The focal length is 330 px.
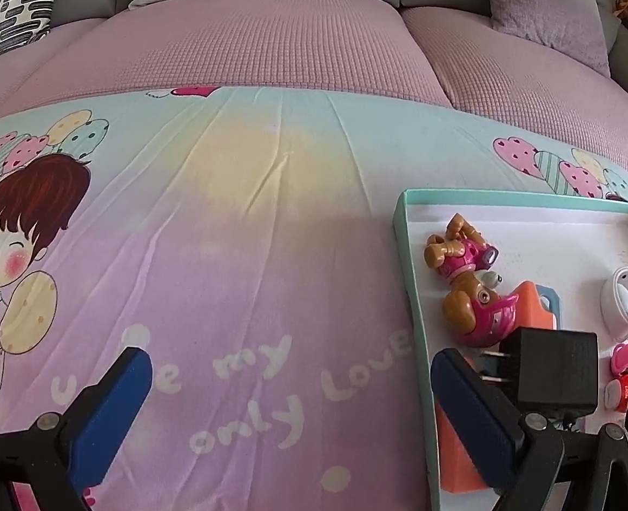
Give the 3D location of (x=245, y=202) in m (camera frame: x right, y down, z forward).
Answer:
(-0.046, -0.036, 0.219)

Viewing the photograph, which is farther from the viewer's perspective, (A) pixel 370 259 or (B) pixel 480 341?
(A) pixel 370 259

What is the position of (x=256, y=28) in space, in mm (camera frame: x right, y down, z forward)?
(-77, -328, 395)

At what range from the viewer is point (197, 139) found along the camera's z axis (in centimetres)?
25.1

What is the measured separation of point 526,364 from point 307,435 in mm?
109

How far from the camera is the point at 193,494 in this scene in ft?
0.415

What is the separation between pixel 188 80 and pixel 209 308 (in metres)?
0.296

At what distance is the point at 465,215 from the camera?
21.1 cm

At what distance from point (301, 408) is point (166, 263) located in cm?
11.8

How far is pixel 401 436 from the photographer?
0.486ft

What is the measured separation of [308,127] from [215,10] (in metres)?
0.404

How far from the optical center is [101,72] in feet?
1.155

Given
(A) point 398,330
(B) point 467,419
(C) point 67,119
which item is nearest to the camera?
(B) point 467,419

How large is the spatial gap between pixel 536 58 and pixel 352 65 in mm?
416

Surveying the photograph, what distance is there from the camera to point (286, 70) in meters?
0.342

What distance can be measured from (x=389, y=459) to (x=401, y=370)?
0.158ft

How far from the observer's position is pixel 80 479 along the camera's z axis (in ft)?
0.165

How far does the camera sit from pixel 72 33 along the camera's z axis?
54.5 centimetres

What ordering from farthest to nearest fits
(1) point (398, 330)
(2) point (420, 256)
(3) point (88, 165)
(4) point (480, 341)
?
(3) point (88, 165) > (2) point (420, 256) > (1) point (398, 330) > (4) point (480, 341)

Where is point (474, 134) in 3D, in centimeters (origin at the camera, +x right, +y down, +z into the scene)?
(15.4, -11.4, 27.6)

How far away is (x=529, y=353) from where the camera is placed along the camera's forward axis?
0.122 m

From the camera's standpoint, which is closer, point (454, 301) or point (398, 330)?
point (454, 301)

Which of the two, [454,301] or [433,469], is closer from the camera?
[433,469]
